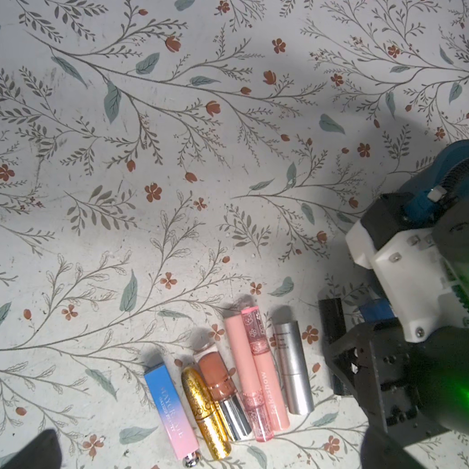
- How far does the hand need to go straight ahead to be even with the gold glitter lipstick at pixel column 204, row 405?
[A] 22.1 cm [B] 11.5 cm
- B
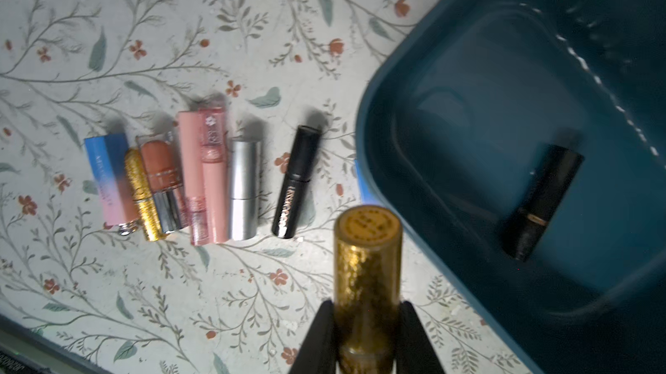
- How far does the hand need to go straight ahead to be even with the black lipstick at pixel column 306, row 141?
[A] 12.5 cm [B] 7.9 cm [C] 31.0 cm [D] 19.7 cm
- A
